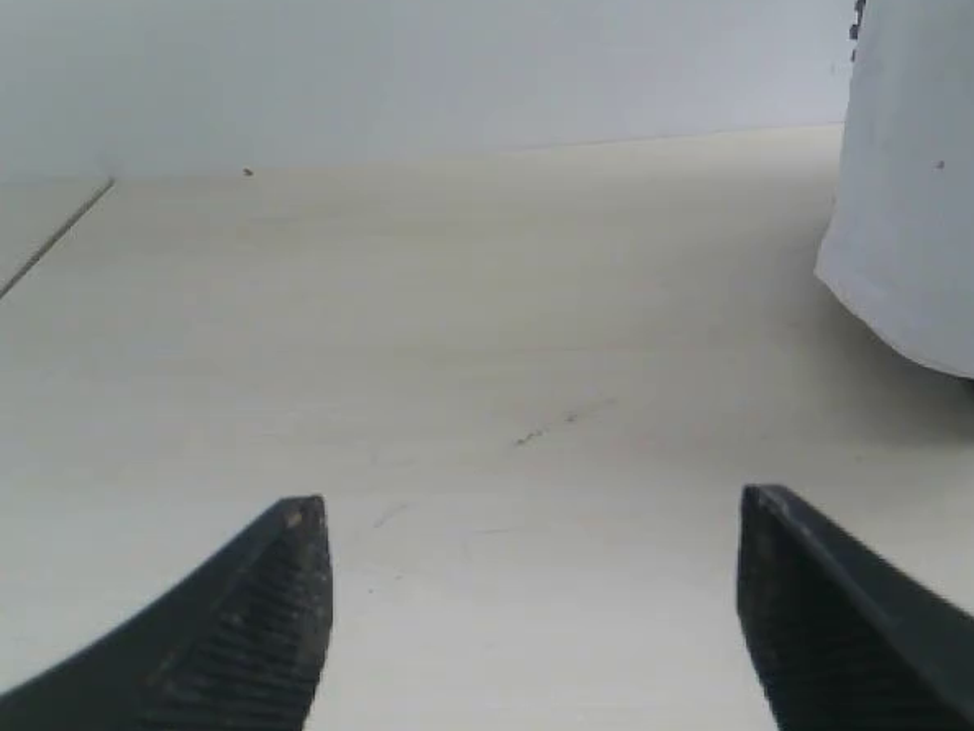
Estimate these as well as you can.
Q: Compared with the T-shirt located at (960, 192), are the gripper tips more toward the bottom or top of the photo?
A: Bottom
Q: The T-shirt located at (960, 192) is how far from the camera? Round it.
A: Approx. 12 inches
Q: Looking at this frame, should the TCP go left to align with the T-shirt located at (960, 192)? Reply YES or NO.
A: NO
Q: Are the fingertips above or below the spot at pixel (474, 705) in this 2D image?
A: Above
